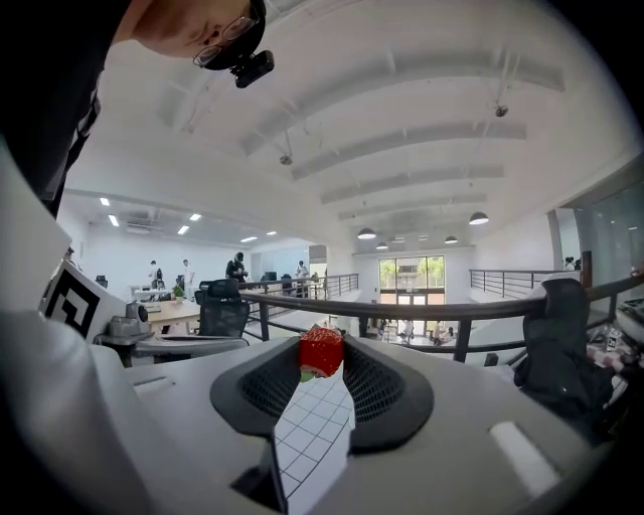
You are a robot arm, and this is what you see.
Q: State how much farther from the camera point (281, 246) is than point (339, 306). Use m.
A: 5.05 metres behind.
Q: In terms of distance to the camera, which is greater: point (380, 197) or the strawberry?
A: Point (380, 197) lies farther out.
